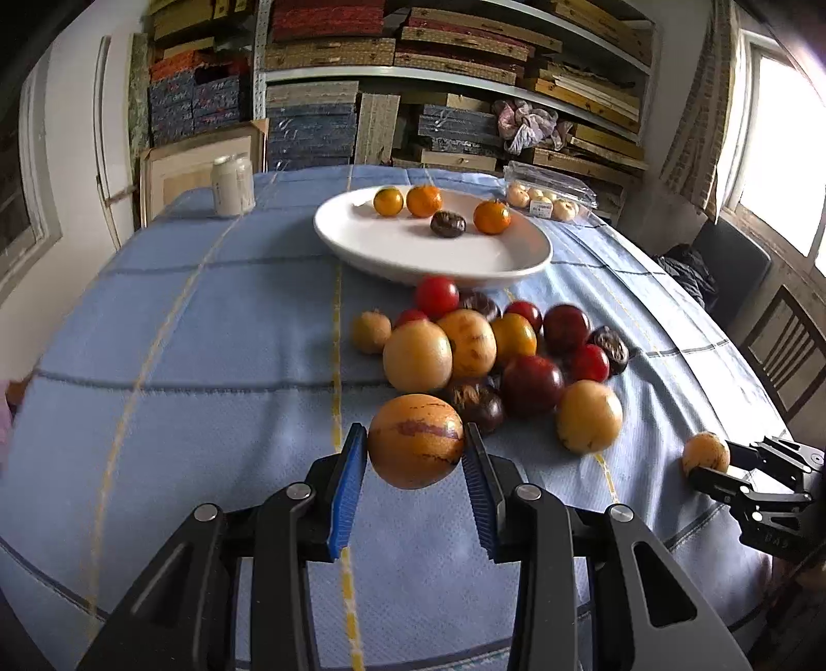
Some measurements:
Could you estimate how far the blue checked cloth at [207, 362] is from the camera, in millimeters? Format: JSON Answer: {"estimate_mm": 193}
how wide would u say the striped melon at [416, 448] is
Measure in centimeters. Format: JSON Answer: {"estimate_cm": 3.4}
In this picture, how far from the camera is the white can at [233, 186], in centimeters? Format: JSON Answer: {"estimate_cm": 34.4}
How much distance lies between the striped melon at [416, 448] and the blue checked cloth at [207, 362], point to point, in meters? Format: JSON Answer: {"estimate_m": 0.176}
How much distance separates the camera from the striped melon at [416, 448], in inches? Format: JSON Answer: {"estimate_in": 4.0}
